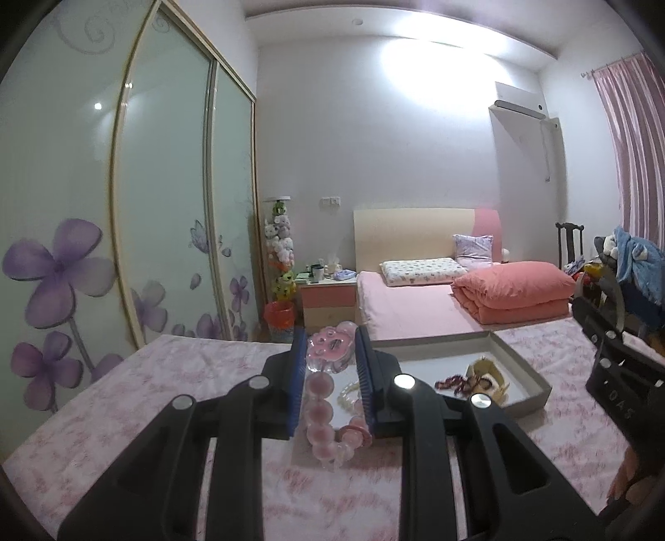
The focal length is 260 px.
The estimated depth of pixel <341, 254> from the camera is 2.35 m.
The estimated depth of pixel <376, 384> from the camera is 0.08 m.
The estimated depth of pixel <344, 77> from the camera is 2.01 m.
The estimated depth of pixel <368, 202> from the camera is 2.25 m.
The estimated depth of pixel <530, 205> from the camera is 2.13 m.
The estimated depth of pixel <341, 133> from the camera is 2.14 m.
A straight line from pixel <341, 133> to pixel <344, 77> would be 0.67 m long.
distance from pixel <396, 129> to pixel <368, 202> is roughly 0.78 m
